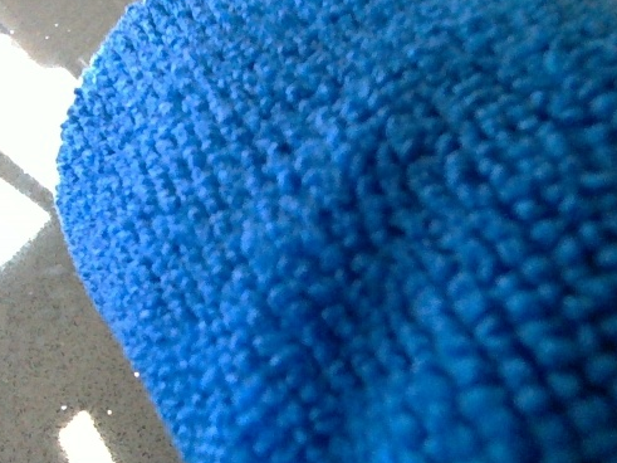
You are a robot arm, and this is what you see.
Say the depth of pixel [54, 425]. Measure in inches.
~15.5 inches.

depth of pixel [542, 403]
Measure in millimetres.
~47 millimetres.

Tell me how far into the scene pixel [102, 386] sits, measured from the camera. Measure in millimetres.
~401 millimetres.

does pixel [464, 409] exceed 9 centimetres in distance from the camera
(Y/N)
N.

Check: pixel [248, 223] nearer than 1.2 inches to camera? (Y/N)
N.

